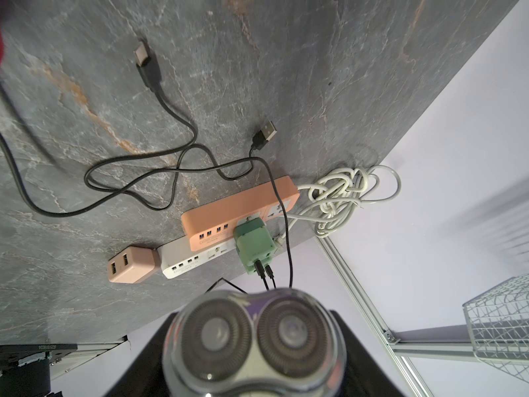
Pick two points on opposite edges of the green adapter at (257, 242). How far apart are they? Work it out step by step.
Real span ≈ 4.7 cm
Opposite edges: (238, 253), (270, 236)
Apparent span = √((270 − 238)² + (253 − 236)²) = 36 px
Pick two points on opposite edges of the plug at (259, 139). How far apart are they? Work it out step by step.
Real span ≈ 2.9 cm
Opposite edges: (252, 147), (274, 125)
Apparent span = √((274 − 252)² + (147 − 125)²) = 31 px
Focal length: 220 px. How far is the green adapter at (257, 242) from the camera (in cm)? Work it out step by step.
Distance = focal length × real span ÷ apparent span = 220 × 4.7 ÷ 36 = 28.7 cm
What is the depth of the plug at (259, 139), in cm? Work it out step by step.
Distance = focal length × real span ÷ apparent span = 220 × 2.9 ÷ 31 = 20.6 cm
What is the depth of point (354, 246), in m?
0.736
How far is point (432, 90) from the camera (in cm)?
33.5
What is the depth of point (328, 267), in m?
0.818
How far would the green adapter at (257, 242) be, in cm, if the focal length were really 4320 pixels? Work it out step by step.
Distance = focal length × real span ÷ apparent span = 4320 × 4.7 ÷ 36 = 564.0 cm
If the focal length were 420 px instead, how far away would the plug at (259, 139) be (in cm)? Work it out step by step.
Distance = focal length × real span ÷ apparent span = 420 × 2.9 ÷ 31 = 39.3 cm
